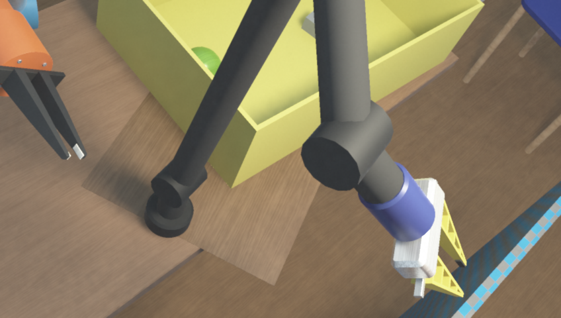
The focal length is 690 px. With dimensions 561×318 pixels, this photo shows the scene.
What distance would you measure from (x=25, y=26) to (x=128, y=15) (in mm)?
435

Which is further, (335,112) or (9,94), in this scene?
(9,94)

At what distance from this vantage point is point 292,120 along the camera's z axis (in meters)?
1.09

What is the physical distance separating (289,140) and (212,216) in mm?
182

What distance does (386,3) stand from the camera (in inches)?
59.53

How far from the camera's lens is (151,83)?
3.917 ft

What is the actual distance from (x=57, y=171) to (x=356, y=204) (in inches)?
55.45

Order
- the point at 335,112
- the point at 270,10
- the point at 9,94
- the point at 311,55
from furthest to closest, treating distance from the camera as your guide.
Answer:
the point at 311,55, the point at 9,94, the point at 270,10, the point at 335,112

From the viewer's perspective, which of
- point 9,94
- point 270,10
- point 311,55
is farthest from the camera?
point 311,55

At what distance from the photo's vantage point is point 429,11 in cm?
143.6

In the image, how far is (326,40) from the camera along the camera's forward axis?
0.56m

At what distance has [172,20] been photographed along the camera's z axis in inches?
51.68

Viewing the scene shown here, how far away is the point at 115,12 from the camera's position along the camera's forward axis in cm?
117.7

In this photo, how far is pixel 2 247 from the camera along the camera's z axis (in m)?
0.99

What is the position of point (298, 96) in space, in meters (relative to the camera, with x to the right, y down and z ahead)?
(0.034, -0.118, 1.300)

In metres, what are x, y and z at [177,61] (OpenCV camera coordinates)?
(-0.164, -0.154, 1.095)

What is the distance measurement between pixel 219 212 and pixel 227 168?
0.07 meters

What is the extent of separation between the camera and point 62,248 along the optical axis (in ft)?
3.32

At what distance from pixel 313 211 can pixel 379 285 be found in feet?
1.05

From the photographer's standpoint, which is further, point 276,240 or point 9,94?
point 276,240

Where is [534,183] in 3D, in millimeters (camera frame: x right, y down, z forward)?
(969, 95, 2632)

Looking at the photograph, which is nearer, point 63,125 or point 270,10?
point 270,10

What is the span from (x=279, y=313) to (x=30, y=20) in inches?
50.01
